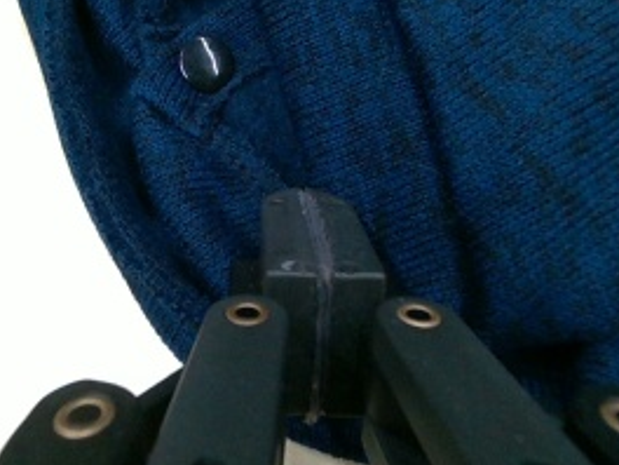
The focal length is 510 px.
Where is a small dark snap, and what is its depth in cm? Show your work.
Position in the image: (205, 57)
Edges: (189, 81), (224, 46)
Apparent span = √((224 - 189)² + (81 - 46)²) = 49 px
Real span ≈ 1.3 cm
Depth = focal length × real span / apparent span = 510 × 1.3 / 49 = 13.5 cm
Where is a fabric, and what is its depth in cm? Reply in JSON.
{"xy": [491, 81], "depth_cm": 10.3}
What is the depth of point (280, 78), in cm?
12.2
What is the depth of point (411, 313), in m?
0.070
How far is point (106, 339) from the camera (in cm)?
11.9
